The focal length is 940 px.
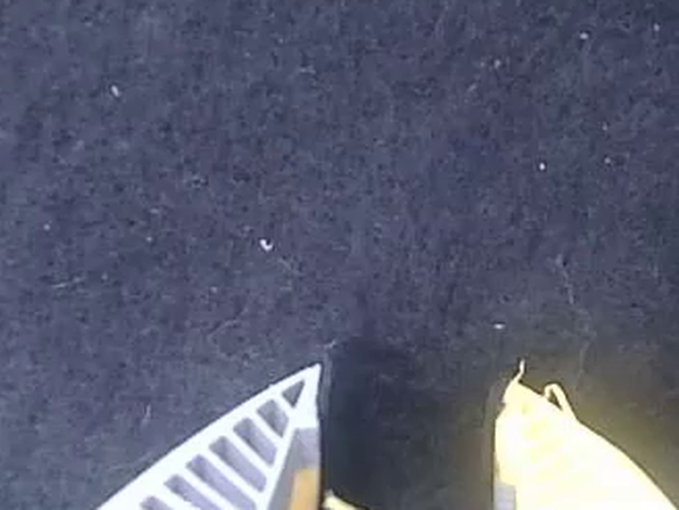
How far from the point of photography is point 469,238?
0.133 metres

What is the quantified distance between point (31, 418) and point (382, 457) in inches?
1.97

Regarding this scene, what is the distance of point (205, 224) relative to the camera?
5.38 inches

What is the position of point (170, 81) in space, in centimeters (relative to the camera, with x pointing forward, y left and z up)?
(13.7, 2.4, 2.5)

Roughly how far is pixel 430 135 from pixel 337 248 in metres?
0.021

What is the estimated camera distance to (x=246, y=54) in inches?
5.38

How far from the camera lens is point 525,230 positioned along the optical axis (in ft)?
0.436

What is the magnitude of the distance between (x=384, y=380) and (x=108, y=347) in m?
0.040

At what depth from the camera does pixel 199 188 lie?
0.137 metres

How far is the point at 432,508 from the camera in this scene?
0.133 meters

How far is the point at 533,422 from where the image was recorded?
0.114 metres

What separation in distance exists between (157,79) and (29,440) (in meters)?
0.054

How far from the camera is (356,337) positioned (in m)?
0.134

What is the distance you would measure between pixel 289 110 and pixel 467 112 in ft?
0.084

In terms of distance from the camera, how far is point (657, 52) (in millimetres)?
132

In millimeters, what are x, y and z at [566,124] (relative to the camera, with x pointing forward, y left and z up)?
(133, -33, 19)

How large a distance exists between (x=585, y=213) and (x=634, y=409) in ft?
0.095

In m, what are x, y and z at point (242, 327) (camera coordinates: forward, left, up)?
(0.136, 0.014, -0.010)
